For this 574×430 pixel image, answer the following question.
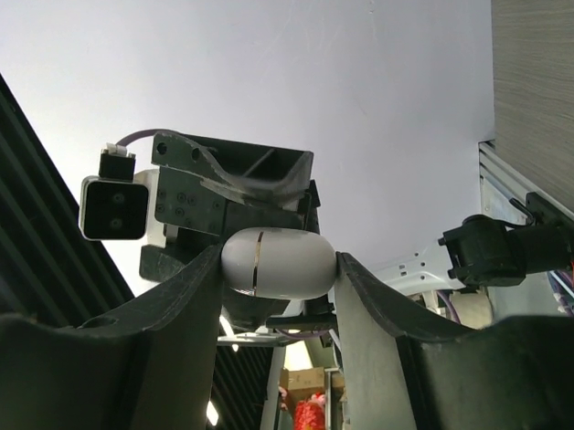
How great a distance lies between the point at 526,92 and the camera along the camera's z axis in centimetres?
49.9

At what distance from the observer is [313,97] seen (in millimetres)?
706

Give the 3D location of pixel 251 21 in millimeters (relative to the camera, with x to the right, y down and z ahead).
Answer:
(-65, -356, 652)

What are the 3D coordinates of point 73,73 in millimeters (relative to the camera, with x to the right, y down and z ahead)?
(-436, -289, 721)

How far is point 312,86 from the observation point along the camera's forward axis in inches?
27.39

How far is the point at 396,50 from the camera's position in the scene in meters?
0.653

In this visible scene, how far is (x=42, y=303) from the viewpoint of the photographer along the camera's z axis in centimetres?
205.0

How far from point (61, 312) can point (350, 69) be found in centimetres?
228.0

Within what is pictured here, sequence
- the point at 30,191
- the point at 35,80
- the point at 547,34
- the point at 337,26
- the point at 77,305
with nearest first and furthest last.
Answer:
the point at 547,34
the point at 337,26
the point at 35,80
the point at 30,191
the point at 77,305

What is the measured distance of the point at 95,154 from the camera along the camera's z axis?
804 millimetres

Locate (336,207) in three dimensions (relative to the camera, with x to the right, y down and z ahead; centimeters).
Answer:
(11.3, -1.7, 81.5)

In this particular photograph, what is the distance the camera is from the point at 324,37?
654 mm

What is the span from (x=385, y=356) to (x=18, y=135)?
2599 mm

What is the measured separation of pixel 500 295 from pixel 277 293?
0.810 m

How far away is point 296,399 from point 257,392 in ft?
1.870

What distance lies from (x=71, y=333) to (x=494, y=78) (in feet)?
2.308

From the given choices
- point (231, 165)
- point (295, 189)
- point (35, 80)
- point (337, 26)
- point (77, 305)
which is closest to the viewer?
point (295, 189)

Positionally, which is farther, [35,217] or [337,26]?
[35,217]

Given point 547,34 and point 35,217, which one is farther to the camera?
point 35,217

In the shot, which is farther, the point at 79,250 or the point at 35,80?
the point at 79,250

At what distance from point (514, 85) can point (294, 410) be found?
4493mm

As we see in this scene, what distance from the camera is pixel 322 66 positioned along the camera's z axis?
2.222 ft

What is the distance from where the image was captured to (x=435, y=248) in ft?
1.605
